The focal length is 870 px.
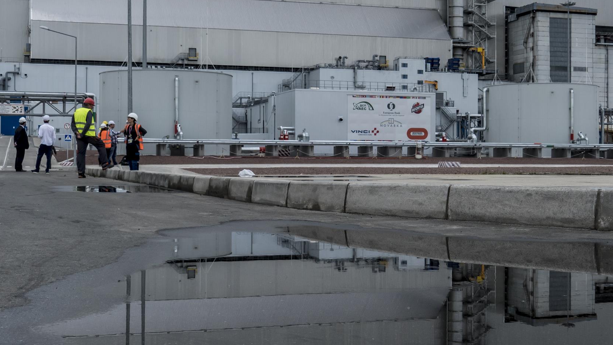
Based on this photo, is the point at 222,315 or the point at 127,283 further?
the point at 127,283

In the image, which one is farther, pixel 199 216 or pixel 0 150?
pixel 0 150

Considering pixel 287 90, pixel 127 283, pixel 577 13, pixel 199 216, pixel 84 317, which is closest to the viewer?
pixel 84 317

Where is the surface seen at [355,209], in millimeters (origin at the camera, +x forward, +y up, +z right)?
(10872, -456, 611)

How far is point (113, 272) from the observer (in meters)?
5.87

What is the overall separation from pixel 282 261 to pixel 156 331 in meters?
2.43

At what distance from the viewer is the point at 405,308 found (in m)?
4.43

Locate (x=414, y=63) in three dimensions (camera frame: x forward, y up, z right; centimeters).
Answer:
(4776, 603, 598)

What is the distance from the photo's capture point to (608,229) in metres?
8.06

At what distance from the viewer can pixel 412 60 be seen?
157 feet

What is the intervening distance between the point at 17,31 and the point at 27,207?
141 feet

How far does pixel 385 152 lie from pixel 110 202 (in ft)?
92.6

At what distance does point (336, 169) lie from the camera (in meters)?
22.4

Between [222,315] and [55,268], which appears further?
[55,268]

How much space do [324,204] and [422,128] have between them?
3270cm

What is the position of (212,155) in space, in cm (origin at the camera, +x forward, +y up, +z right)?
(3489, 70, -368)

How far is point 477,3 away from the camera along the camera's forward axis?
54.8 meters

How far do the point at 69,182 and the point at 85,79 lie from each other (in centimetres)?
3073

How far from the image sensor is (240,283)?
17.7ft

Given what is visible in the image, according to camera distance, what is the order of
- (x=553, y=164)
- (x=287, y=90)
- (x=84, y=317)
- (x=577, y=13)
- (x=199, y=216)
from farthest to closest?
(x=577, y=13), (x=287, y=90), (x=553, y=164), (x=199, y=216), (x=84, y=317)

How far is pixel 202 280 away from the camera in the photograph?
217 inches

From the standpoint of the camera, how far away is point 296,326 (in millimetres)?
4086

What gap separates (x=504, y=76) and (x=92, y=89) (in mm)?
26111
